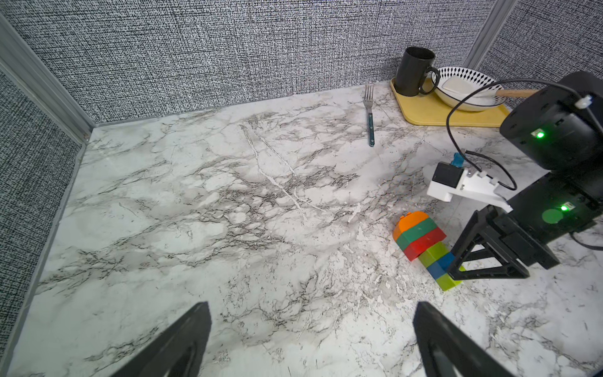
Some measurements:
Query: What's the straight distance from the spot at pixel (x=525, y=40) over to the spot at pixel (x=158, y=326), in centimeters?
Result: 104.0 centimeters
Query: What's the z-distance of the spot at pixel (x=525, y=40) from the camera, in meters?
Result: 0.594 meters
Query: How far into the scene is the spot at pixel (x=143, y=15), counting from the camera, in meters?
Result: 0.399 meters
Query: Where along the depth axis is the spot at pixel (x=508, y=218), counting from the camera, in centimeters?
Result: 22.0 centimeters
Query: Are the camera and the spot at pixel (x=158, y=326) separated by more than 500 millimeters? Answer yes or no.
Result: no
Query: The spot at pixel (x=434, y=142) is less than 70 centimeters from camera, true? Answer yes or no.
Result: yes
